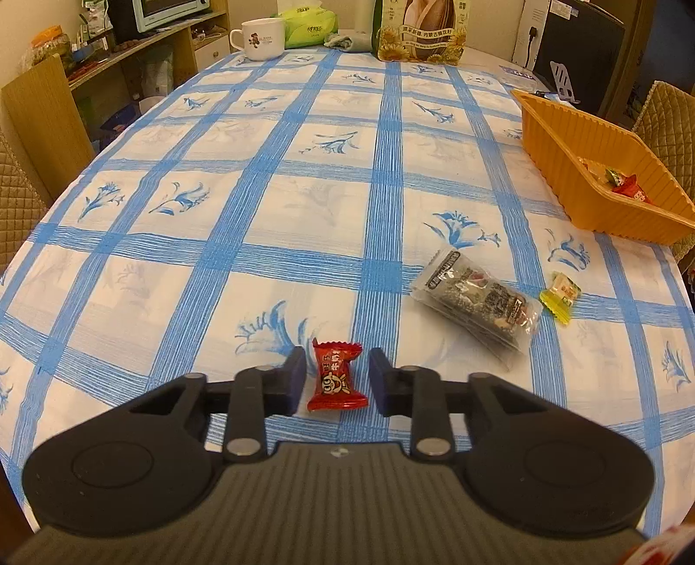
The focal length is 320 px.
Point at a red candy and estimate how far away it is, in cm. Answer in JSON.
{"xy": [334, 393], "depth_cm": 16.0}
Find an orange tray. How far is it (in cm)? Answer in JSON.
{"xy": [554, 144], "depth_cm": 26.1}
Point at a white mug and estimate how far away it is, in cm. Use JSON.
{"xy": [264, 36], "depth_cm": 49.3}
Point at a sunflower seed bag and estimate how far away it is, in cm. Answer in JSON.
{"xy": [411, 30], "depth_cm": 48.2}
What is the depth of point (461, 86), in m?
0.473
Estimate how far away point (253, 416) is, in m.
0.071
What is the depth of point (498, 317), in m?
0.180
